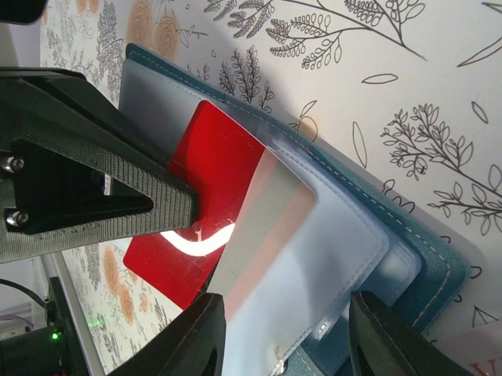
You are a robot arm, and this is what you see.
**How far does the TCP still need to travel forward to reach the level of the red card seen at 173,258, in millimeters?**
40

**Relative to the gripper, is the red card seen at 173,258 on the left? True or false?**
True

